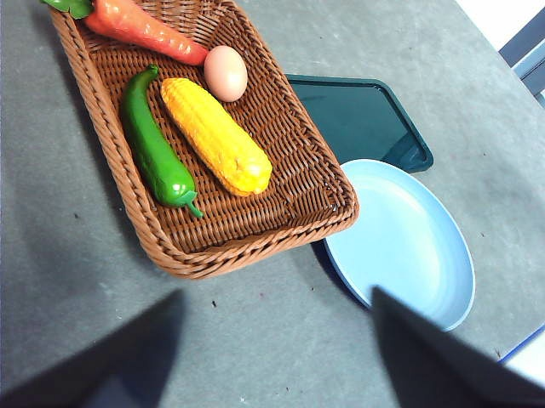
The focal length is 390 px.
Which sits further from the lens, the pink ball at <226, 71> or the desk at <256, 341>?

the pink ball

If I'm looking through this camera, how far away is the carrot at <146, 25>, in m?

0.351 metres

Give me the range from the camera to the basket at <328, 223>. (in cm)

32.1 centimetres

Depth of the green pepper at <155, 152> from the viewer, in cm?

30.4 centimetres

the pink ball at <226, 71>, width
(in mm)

43 millimetres

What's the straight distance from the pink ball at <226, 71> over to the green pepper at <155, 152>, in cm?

12.9 centimetres

